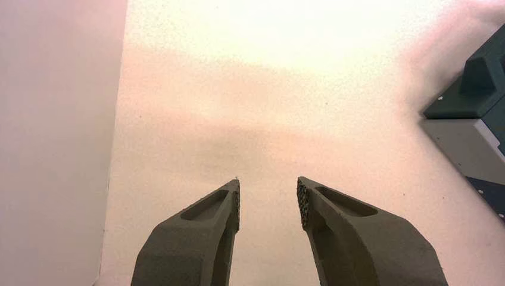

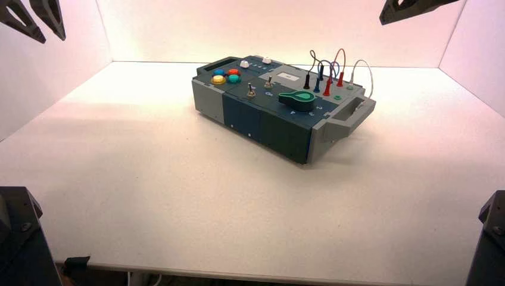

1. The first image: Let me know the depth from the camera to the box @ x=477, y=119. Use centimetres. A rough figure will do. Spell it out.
Twenty-seven centimetres
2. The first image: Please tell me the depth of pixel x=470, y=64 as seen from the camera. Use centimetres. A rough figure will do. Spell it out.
Twenty-eight centimetres
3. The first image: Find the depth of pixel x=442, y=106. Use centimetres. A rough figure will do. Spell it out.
Thirty-two centimetres
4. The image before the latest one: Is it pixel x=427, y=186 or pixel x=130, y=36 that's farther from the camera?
Pixel x=427, y=186
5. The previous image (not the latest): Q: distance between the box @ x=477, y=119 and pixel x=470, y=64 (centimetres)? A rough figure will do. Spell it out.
Six centimetres
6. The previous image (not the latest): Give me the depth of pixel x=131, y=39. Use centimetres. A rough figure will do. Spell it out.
Thirty-one centimetres
